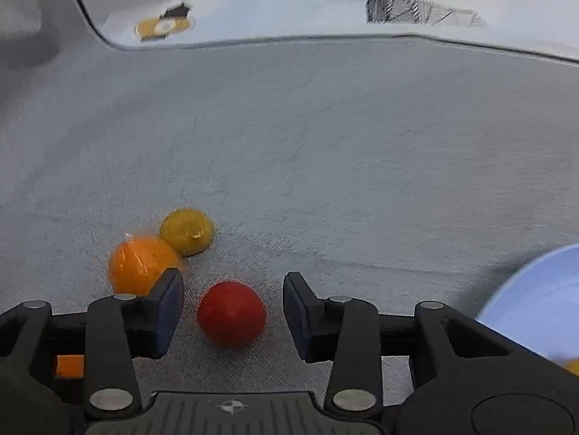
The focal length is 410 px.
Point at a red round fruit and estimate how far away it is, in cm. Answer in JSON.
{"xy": [230, 312], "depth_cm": 18.3}
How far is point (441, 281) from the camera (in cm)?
19.3
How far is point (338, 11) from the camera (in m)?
0.37
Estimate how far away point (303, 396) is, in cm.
6.0
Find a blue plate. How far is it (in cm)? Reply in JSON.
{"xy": [575, 302], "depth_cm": 15.4}
